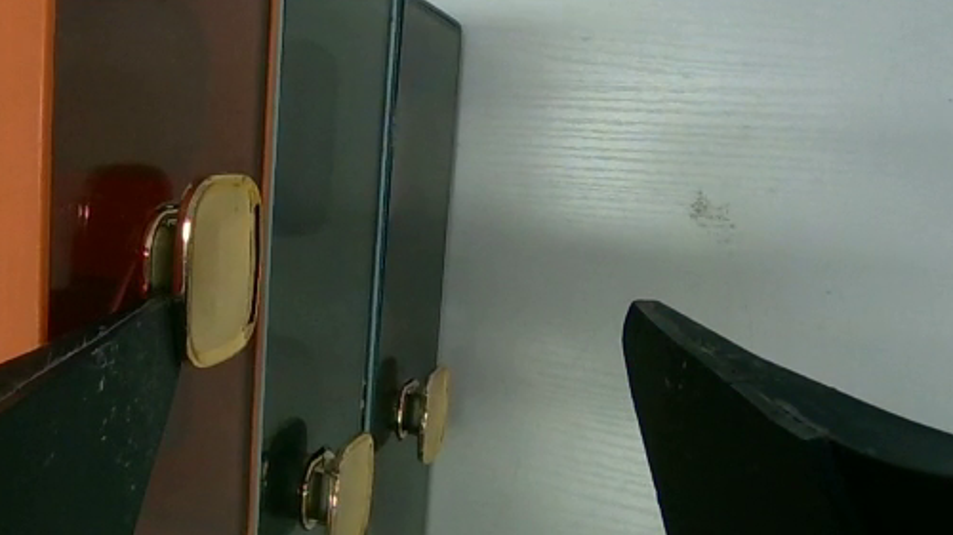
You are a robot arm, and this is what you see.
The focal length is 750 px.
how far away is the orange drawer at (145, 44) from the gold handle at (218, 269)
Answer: 4.6 cm.
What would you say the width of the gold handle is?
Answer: 2.5 cm.
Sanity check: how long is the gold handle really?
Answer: 3.7 cm.
